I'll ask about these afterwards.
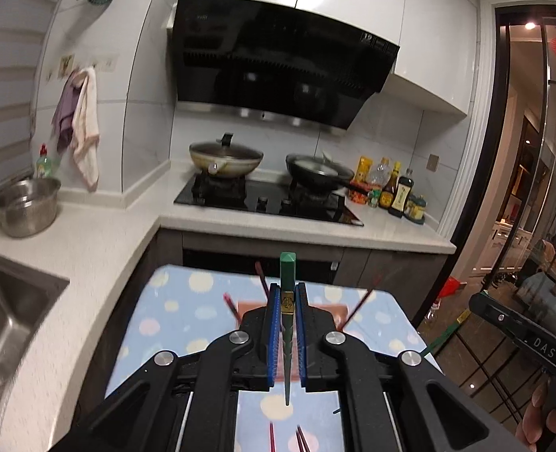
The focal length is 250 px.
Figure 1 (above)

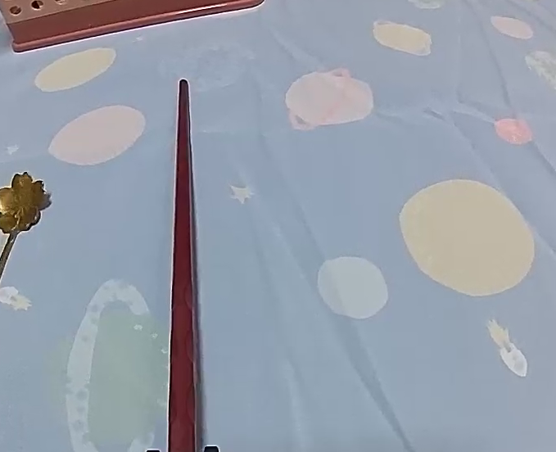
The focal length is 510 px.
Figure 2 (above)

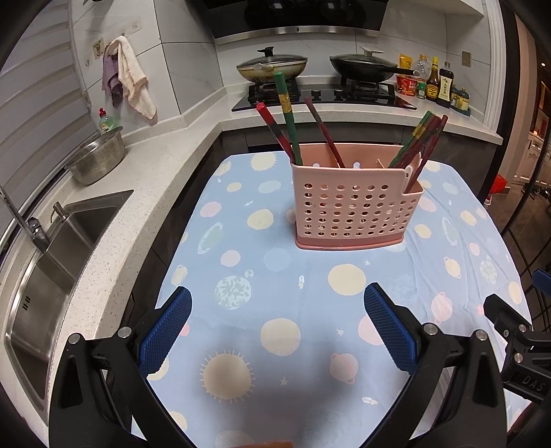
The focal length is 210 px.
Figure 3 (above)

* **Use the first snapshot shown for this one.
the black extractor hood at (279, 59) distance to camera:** 79.3 centimetres
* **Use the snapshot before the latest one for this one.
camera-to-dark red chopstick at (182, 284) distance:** 16.2 centimetres
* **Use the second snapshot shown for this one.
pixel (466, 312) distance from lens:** 15.5 centimetres
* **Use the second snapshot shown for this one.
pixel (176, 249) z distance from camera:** 17.3 centimetres
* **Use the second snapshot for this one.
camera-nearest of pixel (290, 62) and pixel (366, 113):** pixel (366, 113)
